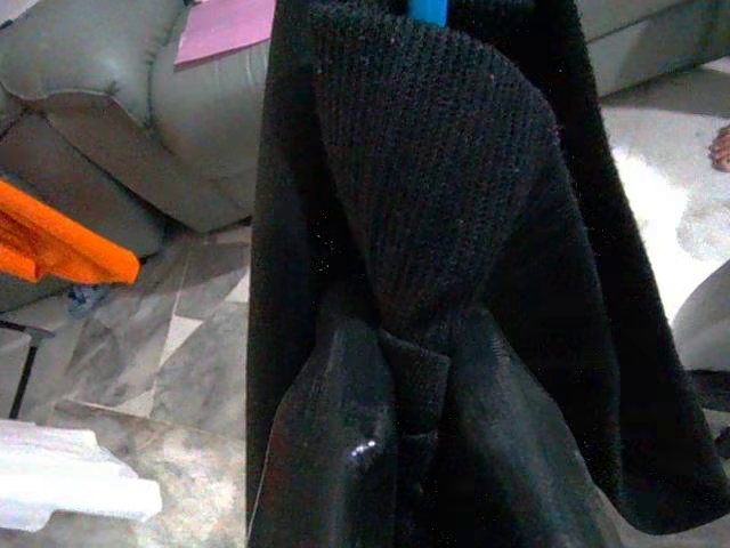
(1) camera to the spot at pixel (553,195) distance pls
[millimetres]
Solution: It's roughly 78 millimetres from the lens.
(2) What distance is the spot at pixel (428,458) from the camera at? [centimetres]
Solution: The camera is 6.6 centimetres from the spot at pixel (428,458).
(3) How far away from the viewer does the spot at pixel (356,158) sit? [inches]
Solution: I'd say 2.4 inches.
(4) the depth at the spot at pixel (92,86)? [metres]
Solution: 0.772 metres.
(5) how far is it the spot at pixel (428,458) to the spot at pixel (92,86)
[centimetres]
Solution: Approximately 92.3 centimetres.
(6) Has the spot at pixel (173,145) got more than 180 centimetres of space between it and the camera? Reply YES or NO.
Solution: NO
